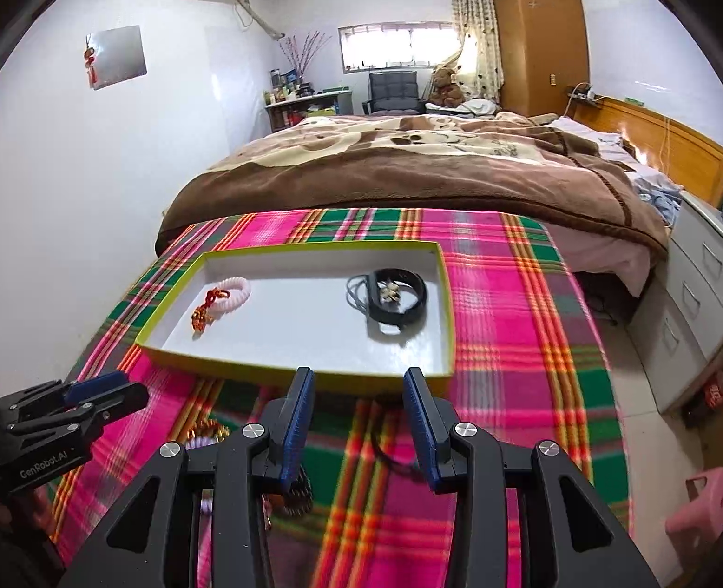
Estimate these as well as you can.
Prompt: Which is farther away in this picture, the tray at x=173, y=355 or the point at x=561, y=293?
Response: point at x=561, y=293

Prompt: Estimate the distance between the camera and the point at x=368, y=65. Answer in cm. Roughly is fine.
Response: 217

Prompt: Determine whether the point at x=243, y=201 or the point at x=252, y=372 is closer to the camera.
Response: point at x=252, y=372

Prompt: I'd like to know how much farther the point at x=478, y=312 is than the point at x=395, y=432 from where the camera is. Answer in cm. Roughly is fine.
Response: 7

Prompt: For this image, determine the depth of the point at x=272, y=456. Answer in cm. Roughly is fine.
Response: 7

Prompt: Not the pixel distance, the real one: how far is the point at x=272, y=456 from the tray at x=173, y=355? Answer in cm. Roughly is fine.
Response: 18

